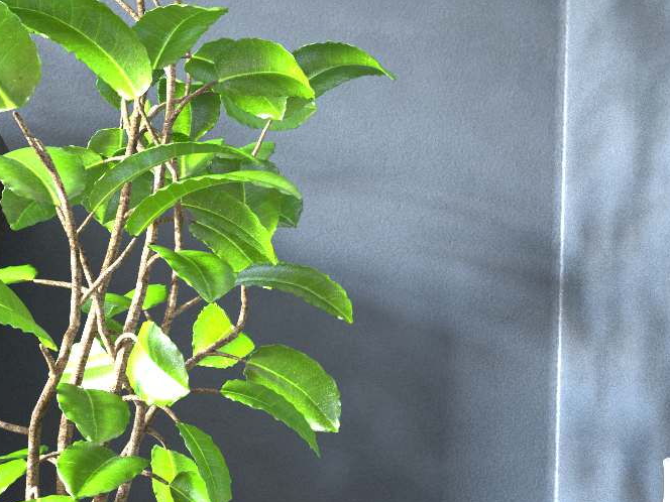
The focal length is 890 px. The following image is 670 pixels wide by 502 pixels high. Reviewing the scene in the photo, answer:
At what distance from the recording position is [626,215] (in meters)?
2.01

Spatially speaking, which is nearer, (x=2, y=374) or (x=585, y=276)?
(x=2, y=374)

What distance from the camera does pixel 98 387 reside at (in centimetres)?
158

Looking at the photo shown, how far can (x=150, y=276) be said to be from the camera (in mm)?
2127

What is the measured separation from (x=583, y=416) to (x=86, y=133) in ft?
4.47

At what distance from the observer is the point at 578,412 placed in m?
2.14

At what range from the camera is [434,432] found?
7.18 ft

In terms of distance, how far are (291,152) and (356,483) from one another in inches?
32.3

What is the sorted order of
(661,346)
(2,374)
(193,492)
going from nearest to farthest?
(193,492) < (661,346) < (2,374)

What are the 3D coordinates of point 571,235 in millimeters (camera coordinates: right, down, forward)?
(616, -41, 2289)

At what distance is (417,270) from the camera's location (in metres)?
2.25

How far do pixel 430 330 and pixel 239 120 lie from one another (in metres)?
0.76

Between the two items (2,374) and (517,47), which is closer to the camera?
(2,374)

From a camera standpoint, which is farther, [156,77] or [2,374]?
[2,374]

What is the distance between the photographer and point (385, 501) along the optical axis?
2138 mm

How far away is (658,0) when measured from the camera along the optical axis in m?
1.97

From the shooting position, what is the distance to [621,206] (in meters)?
2.04

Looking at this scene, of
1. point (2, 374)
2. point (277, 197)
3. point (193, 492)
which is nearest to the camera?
point (193, 492)

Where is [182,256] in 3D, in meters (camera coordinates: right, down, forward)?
(-0.20, 0.01, 1.21)

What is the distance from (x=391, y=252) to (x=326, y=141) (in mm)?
325

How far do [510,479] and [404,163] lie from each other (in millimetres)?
838

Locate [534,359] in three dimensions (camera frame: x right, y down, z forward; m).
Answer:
(0.51, 0.28, 2.27)

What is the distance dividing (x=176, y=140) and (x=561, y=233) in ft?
3.81
